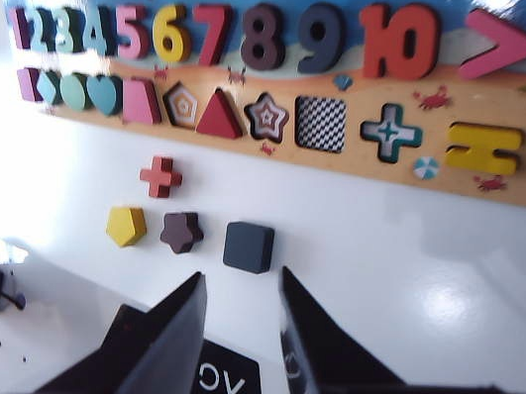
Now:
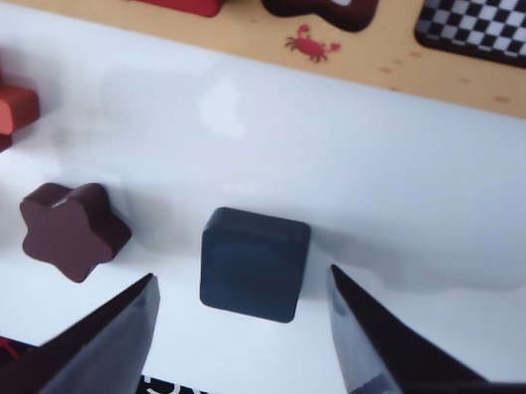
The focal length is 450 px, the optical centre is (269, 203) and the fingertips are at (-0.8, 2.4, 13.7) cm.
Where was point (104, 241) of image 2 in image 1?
[191, 232]
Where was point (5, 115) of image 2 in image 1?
[169, 178]
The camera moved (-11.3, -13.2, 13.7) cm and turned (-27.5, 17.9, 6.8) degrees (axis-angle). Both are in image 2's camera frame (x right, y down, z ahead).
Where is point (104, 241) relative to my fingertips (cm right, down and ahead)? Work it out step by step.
Match in image 1: (191, 232)
Lens distortion: small
Corrected for the turn = (191, 232) rotated by (27.5, -17.9, -6.8) degrees = (5, 14)
Shift in y = 14 − 241 = -227 px
Pixels from centre = 14 − 203 = -189 px
Depth = (focal length × move down − pixels from centre × move ahead) / shift = (450 × (-13.2) − (-189) × 13.7) / (-227) = (-5940 − (-2589.3)) / (-227) = -3350.7 / (-227) = 14.8 cm
Right of the camera = (x − centre x) × depth / focal length = (104 − 269) × 14.8 / 450 = -5.4 cm
Down from the camera = (y − centre y) × depth / focal length = (241 − 203) × 14.8 / 450 = 1.2 cm
Offset = (right, down, depth) − fingertips = (-5.4, 1.2, 14.8) − (-0.8, 2.4, 13.7) = (-4.6, -1.2, 1.1) cm
If I closed now, would that point be between the fingertips? no
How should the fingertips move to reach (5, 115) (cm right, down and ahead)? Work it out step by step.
Match in image 1: (169, 178)
Lens distortion: small
Corrected for the turn = (169, 178) rotated by (27.5, -17.9, -6.8) degrees = (-50, -61)
Shift in y = -61 − 115 = -176 px
Pixels from centre = -61 − 203 = -264 px
Depth = (focal length × move down − pixels from centre × move ahead) / shift = (450 × (-13.2) − (-264) × 13.7) / (-176) = (-5940 − (-3616.8)) / (-176) = -2323.2 / (-176) = 13.2 cm
Right of the camera = (x − centre x) × depth / focal length = (5 − 269) × 13.2 / 450 = -7.7 cm
Down from the camera = (y − centre y) × depth / focal length = (115 − 203) × 13.2 / 450 = -2.6 cm
Offset = (right, down, depth) − fingertips = (-7.7, -2.6, 13.2) − (-0.8, 2.4, 13.7) = (-6.9, -5.0, -0.5) cm
If I closed now, would that point be between the fingertips? no
